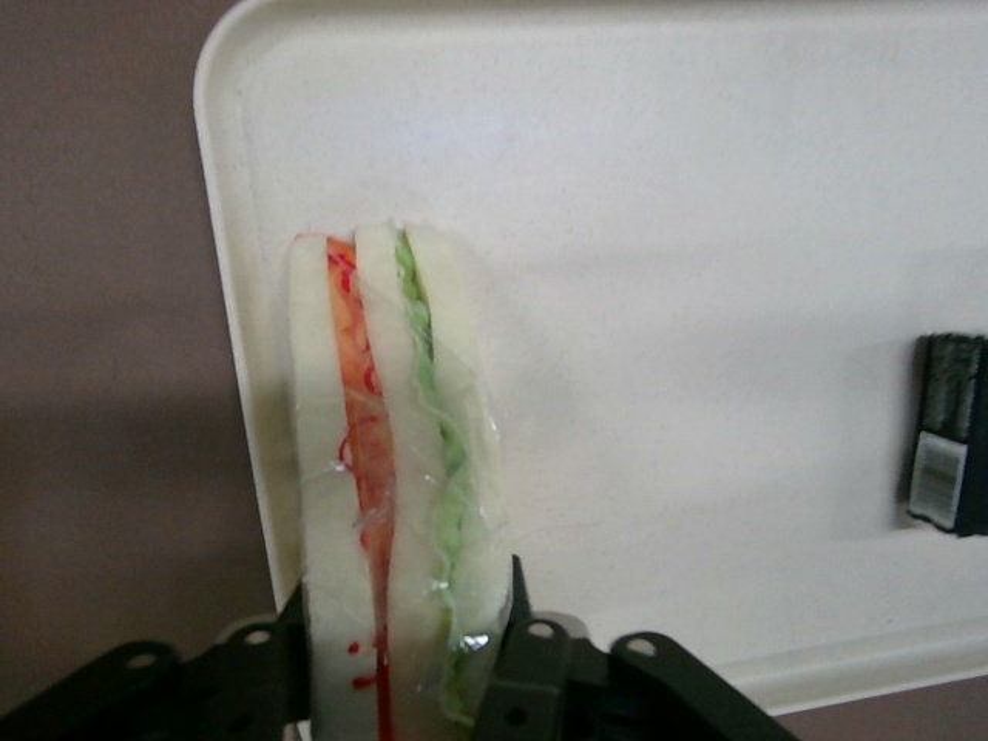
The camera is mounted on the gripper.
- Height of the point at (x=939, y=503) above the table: 0.8 inches
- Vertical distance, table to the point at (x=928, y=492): 0.6 inches
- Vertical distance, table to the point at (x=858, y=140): 0.0 inches
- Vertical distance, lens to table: 8.0 inches
